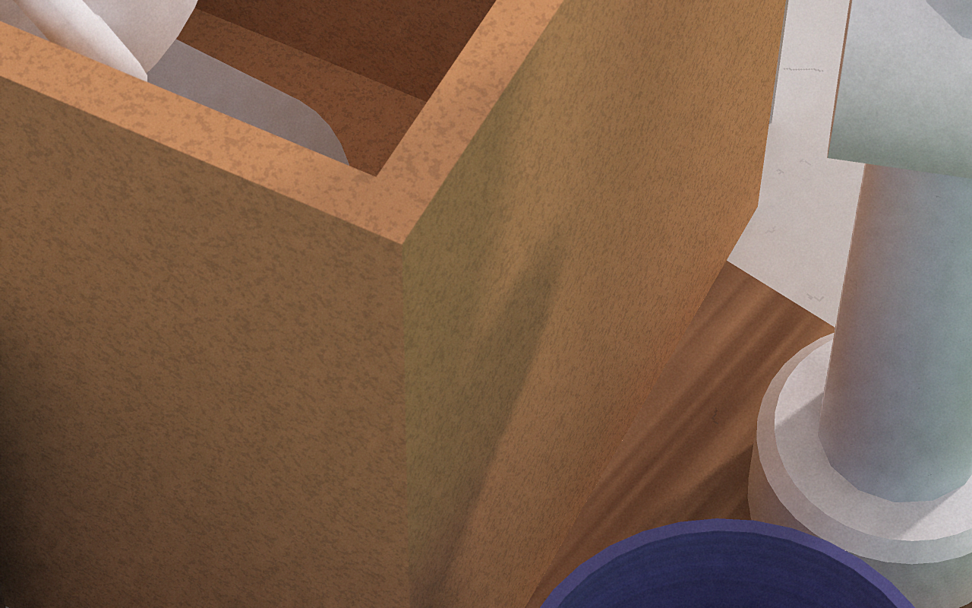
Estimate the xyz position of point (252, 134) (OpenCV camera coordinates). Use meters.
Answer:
(-0.043, -0.031, 0.552)

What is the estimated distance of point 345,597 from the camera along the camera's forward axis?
654 millimetres

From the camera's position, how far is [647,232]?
712 mm

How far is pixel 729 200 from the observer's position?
30.85 inches

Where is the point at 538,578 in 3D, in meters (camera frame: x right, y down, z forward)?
(0.013, 0.068, 0.749)

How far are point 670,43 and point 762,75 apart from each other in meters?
0.105

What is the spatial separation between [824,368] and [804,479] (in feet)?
0.108

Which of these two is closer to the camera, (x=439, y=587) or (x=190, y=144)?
(x=190, y=144)

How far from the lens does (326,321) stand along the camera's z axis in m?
0.571

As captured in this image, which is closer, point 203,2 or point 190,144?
point 190,144

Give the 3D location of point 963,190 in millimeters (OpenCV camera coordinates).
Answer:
(99, -24, 626)

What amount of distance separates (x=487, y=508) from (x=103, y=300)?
0.368 feet

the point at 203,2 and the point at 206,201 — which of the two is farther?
the point at 203,2

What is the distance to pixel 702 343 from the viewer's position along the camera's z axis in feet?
2.608

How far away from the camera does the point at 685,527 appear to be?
24.95 inches

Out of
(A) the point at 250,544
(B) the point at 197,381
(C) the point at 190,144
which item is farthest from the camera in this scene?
(A) the point at 250,544

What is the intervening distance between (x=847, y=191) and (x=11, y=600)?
0.832ft

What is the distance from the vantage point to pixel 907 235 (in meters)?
0.646

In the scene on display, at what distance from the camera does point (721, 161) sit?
2.483 feet

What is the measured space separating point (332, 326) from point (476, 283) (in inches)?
1.42

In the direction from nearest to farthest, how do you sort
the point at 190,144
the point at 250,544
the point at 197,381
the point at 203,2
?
1. the point at 190,144
2. the point at 197,381
3. the point at 250,544
4. the point at 203,2

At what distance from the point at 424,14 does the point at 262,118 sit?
11.2cm

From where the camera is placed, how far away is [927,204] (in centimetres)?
63.4
